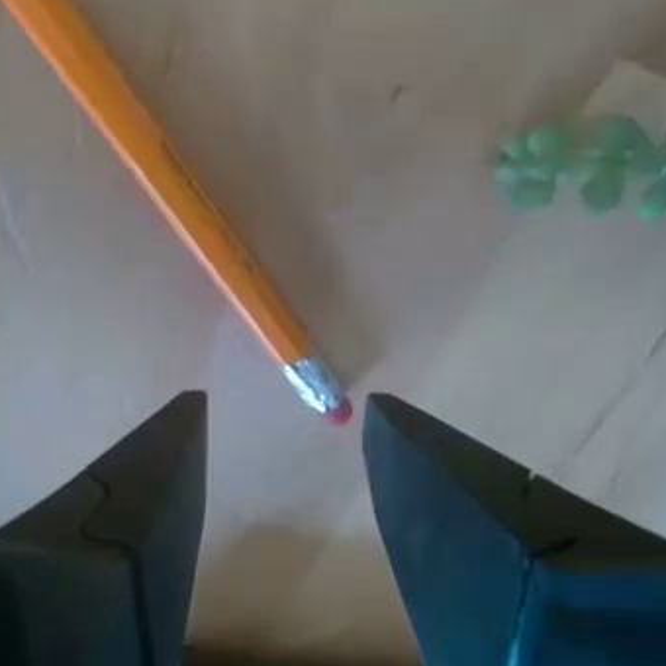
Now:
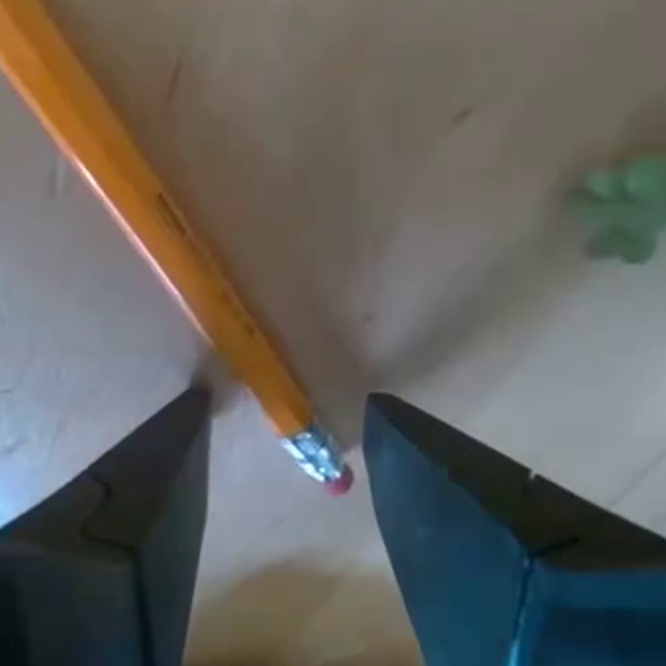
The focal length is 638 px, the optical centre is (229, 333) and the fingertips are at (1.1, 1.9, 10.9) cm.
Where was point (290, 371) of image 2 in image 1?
[285, 305]
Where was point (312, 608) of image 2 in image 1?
[300, 573]
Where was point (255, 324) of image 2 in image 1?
[252, 259]
